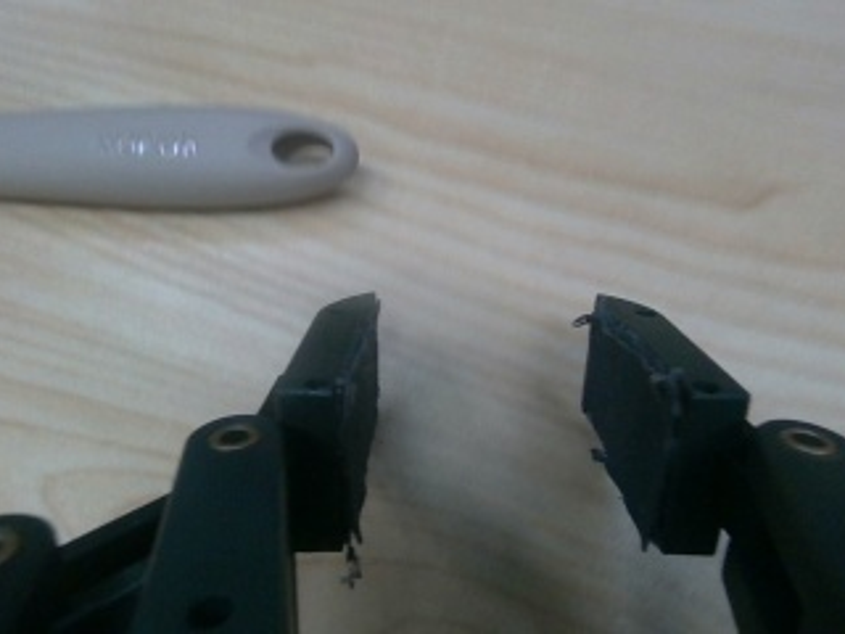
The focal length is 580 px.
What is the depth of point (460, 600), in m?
0.094
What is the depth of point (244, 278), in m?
0.129
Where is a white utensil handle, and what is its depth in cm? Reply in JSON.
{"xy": [138, 157], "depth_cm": 12.8}
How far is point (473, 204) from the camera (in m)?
0.142
